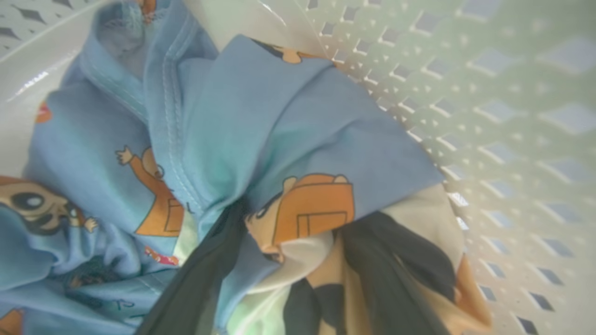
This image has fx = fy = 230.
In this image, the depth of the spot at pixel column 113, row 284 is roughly 0.108 meters.
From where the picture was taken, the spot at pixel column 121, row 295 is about 0.108 meters away.
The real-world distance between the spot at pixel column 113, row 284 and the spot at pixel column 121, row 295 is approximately 0.007 meters.
